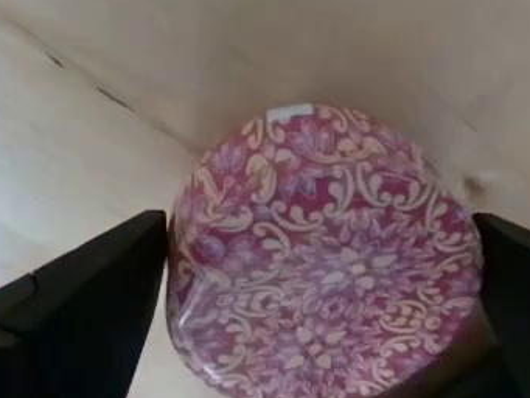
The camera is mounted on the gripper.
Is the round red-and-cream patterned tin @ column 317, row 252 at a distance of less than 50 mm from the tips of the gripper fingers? yes
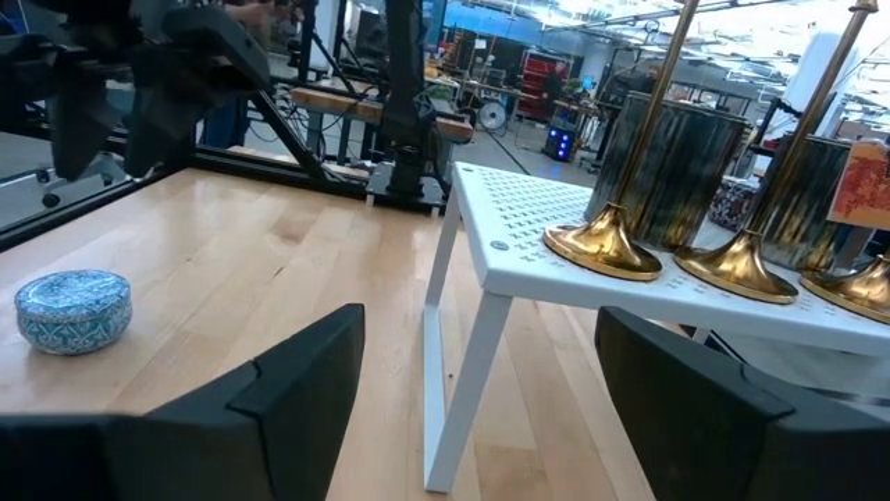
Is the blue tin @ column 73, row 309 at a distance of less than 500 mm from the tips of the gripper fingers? yes
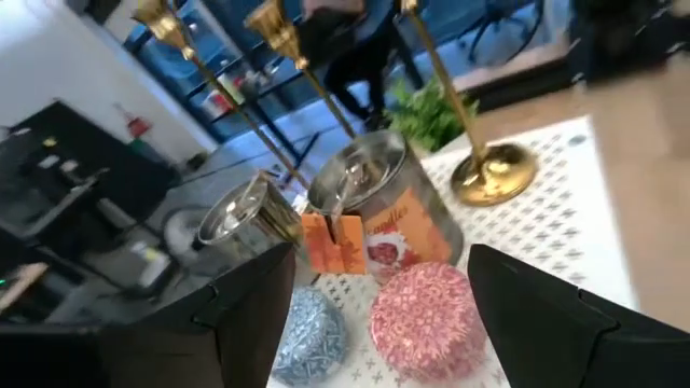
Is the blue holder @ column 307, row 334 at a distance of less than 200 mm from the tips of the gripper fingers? yes
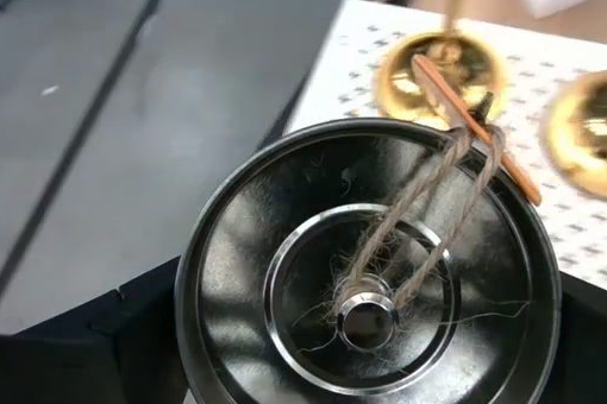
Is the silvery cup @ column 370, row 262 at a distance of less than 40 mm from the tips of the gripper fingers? yes
